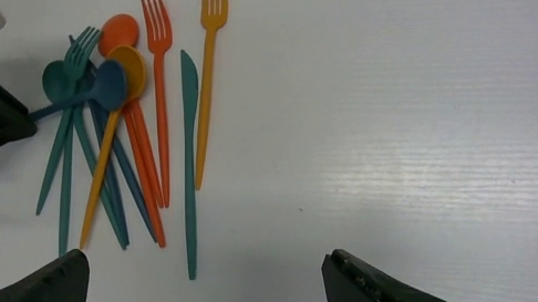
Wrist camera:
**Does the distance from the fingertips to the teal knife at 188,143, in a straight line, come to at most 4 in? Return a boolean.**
false

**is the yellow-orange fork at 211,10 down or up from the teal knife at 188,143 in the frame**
up

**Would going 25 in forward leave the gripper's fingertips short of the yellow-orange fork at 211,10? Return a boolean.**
false

